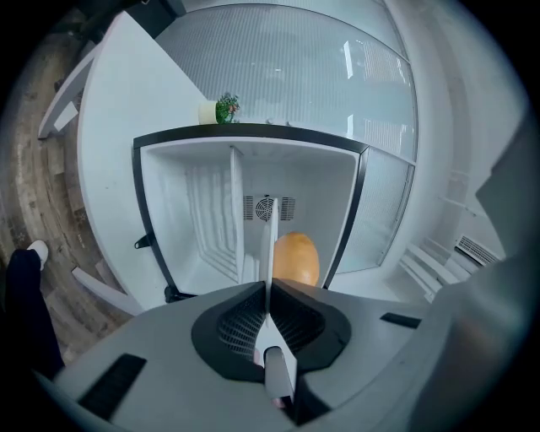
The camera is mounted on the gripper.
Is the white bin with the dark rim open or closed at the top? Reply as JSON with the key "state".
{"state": "open"}

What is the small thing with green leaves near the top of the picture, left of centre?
It is a small plant in a pale pot.

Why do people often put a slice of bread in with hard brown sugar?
The sugar takes up moisture from the bread and softens again.

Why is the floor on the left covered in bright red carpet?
It isn't; it's brownish wood-look flooring.

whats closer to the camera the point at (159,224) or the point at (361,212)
The point at (159,224).

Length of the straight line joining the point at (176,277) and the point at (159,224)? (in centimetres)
15.3 cm.

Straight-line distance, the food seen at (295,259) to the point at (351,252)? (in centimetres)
109.4 cm.

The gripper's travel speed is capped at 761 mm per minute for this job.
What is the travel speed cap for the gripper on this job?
The gripper's travel speed is capped at 761 mm per minute.

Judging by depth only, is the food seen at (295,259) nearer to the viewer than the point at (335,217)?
Yes.

